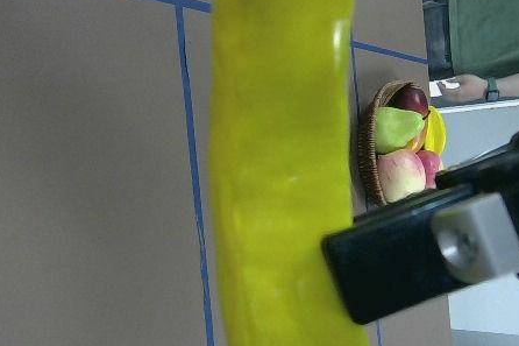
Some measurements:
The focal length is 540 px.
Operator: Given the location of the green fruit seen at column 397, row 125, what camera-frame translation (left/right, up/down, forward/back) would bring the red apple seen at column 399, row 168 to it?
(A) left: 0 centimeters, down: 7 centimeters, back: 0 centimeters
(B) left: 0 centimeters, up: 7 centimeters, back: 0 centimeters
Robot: (B)
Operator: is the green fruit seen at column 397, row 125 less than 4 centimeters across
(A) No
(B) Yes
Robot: (A)
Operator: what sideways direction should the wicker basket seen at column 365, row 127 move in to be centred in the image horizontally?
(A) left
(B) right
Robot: (A)
